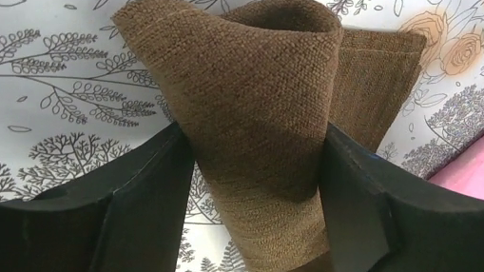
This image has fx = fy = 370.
Q1. How far away is the curled napkin seen at (x=254, y=79) from the hand's fingertips? Round it.
A1. 0.05m

